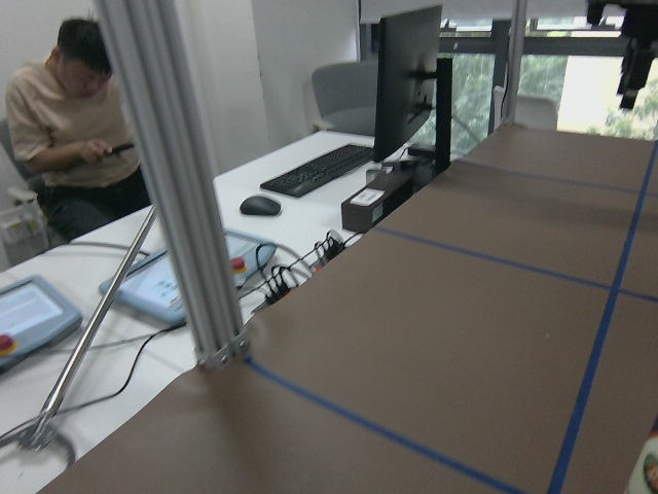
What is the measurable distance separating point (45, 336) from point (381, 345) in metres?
0.57

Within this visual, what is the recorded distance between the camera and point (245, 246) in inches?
38.19

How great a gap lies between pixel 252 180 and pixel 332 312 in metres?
0.76

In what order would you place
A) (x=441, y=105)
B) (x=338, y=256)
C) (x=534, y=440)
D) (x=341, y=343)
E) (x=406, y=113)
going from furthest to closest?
(x=441, y=105) → (x=406, y=113) → (x=338, y=256) → (x=341, y=343) → (x=534, y=440)

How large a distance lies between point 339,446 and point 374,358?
0.13m

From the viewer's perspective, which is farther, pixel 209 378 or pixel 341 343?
pixel 341 343

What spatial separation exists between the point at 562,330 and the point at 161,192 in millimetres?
502

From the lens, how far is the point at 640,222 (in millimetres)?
824

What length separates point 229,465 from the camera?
458 mm

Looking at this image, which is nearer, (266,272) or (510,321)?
(510,321)

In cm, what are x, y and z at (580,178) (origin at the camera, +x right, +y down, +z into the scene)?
(51.9, -14.5, 98.5)

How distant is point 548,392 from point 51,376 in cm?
68.9

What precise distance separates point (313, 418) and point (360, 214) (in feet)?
2.00

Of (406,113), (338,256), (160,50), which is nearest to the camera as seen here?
(160,50)

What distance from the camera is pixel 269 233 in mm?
1061

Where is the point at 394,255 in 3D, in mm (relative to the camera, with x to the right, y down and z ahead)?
(105, 11, 770)

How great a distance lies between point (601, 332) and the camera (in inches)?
23.31

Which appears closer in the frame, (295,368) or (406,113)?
(295,368)

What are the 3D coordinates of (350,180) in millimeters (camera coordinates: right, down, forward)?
(57, -186, 1299)

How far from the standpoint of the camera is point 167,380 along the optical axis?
0.69 m

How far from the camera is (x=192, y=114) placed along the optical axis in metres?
0.47

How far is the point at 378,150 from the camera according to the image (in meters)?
1.06

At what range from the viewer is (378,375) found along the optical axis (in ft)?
1.80
